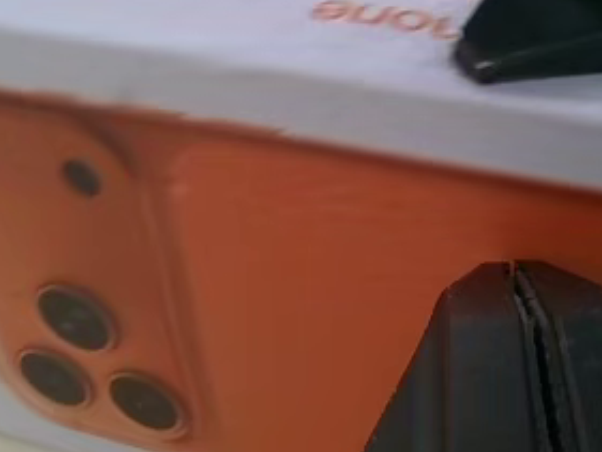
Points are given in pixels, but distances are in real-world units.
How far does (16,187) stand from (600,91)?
0.087 meters

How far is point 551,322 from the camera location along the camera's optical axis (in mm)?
77

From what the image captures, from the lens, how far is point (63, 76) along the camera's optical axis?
4.64 inches

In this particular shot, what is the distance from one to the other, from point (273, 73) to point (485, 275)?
0.036 metres

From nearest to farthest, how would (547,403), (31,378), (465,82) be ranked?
(547,403) < (465,82) < (31,378)

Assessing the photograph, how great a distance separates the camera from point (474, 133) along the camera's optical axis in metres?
0.096

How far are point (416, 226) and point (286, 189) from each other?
0.018 meters

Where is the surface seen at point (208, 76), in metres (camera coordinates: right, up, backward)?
(-0.011, 0.019, -0.109)

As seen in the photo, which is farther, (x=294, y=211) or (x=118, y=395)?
(x=118, y=395)

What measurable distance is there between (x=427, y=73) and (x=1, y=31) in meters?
0.058

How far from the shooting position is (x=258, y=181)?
0.114 meters

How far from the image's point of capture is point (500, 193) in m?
0.099

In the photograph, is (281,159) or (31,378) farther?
(31,378)

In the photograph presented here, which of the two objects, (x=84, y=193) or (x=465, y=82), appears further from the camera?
(x=84, y=193)

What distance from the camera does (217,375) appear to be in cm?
14.2

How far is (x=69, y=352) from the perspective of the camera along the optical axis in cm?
15.4

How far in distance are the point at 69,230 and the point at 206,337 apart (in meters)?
0.027

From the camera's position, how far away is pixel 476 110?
0.095 metres

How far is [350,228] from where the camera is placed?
0.112 meters

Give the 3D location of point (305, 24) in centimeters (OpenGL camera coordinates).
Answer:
(0.1, 2.7, -11.4)

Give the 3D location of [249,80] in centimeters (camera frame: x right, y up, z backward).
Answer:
(-0.6, 1.8, -10.6)

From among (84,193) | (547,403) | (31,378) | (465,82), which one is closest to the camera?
(547,403)

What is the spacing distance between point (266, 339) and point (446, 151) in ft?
0.156
